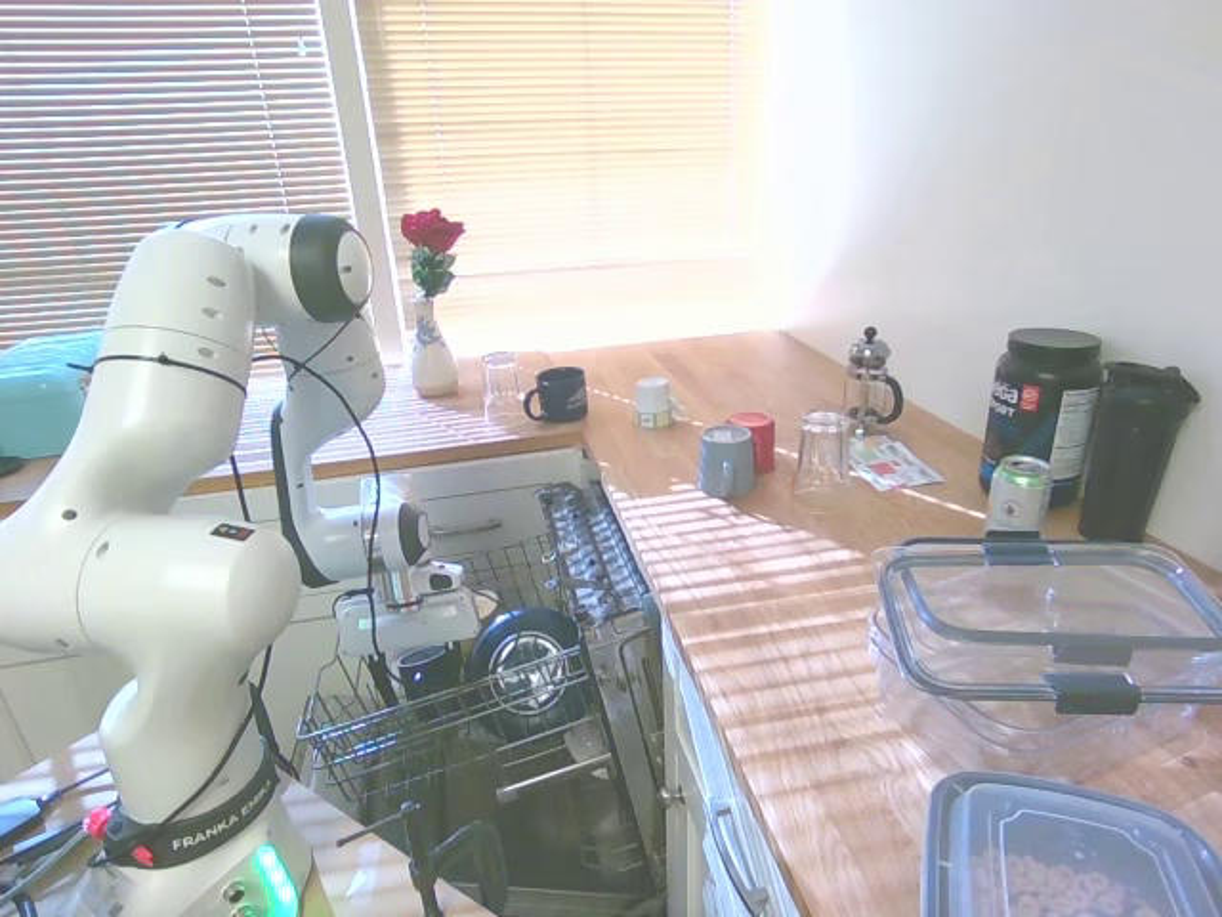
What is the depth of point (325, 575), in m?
0.953
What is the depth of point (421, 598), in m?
1.073
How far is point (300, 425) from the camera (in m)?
0.857
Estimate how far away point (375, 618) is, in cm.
107.6
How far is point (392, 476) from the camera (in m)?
1.047
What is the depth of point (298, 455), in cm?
87.9
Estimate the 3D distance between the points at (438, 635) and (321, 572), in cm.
21.2
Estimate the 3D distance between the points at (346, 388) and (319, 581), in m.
0.277
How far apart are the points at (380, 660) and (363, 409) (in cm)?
41.9
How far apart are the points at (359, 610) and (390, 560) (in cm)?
15.5
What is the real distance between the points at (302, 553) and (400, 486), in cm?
16.5
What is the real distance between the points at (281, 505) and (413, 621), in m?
0.273
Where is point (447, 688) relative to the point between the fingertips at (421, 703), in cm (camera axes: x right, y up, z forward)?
4.2, 2.6, -0.9
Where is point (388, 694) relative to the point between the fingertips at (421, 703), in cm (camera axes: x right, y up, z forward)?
-4.3, 1.9, -1.6
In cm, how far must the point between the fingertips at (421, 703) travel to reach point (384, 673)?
7.2
